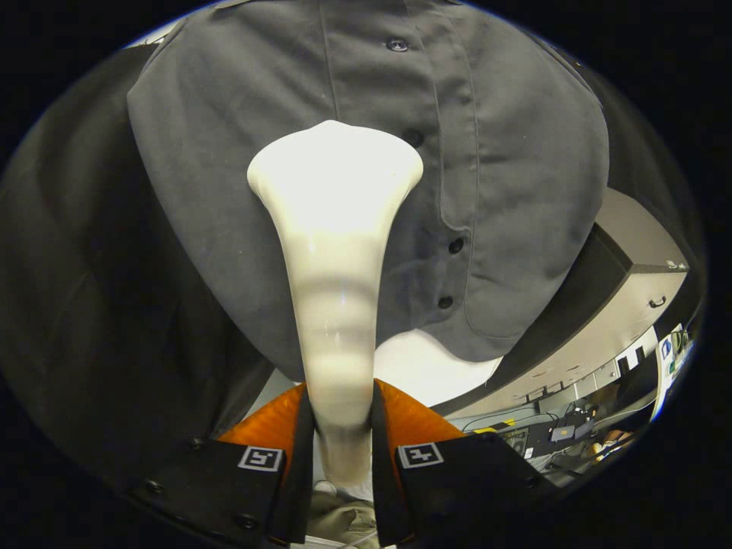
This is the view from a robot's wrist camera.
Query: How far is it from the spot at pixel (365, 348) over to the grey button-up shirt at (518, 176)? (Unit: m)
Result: 0.230 meters
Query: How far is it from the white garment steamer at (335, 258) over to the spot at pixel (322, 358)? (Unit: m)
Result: 0.056 meters
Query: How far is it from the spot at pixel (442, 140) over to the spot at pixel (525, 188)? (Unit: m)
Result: 0.107 meters
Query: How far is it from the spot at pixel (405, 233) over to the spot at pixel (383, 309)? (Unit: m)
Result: 0.106 meters
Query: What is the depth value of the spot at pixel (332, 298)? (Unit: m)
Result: 0.115 meters
